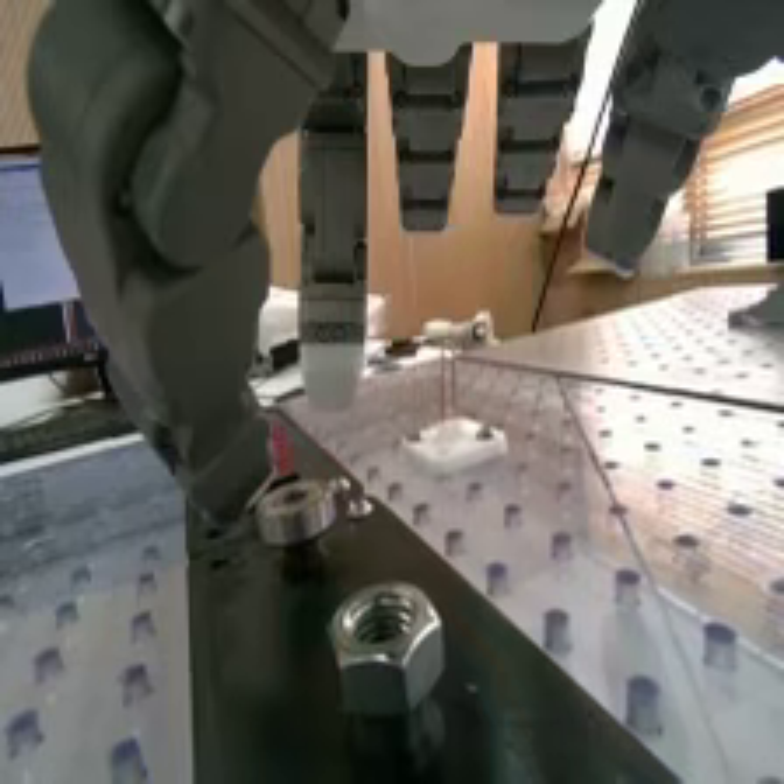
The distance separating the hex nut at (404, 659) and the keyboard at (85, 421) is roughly 91.0 cm.
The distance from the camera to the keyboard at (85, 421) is 81.4 cm.
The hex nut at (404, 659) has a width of 1.8 cm.
